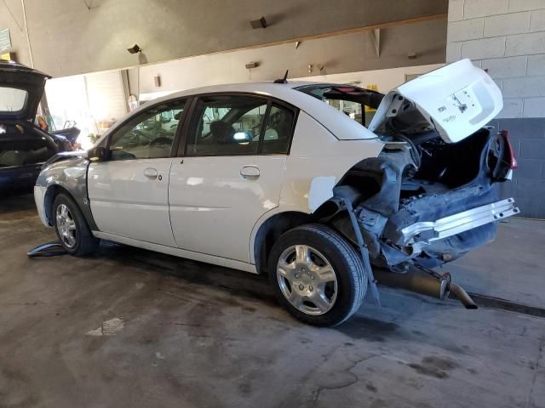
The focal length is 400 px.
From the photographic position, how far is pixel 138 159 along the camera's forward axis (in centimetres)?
336

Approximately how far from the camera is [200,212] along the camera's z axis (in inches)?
117

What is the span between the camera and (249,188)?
8.84ft

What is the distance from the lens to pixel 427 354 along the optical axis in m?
2.34

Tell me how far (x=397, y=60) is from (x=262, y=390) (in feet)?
42.3

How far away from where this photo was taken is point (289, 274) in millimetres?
2680

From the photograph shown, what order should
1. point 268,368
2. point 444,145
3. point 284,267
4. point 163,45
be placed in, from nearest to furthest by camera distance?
point 268,368 → point 284,267 → point 444,145 → point 163,45

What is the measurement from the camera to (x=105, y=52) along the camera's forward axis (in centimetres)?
1010

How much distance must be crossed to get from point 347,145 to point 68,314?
2384 millimetres

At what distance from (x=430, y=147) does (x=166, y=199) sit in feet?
7.23

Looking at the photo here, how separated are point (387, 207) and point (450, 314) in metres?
1.05

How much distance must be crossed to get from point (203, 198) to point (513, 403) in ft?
7.23

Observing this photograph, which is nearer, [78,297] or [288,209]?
[288,209]

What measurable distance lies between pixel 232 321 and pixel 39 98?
20.1ft

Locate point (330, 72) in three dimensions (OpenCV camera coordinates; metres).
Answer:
(2.05, -4.63, 13.95)

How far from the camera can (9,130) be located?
6.90 meters

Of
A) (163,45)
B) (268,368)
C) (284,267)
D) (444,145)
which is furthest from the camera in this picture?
(163,45)

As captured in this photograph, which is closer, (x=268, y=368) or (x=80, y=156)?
(x=268, y=368)

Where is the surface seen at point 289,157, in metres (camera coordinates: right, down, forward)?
(0.11, -0.30, 2.56)

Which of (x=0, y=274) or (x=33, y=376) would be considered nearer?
(x=33, y=376)

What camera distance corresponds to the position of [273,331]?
2643mm

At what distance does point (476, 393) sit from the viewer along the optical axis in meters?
2.01

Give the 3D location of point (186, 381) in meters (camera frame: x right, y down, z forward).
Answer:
(-0.47, 0.98, 2.18)
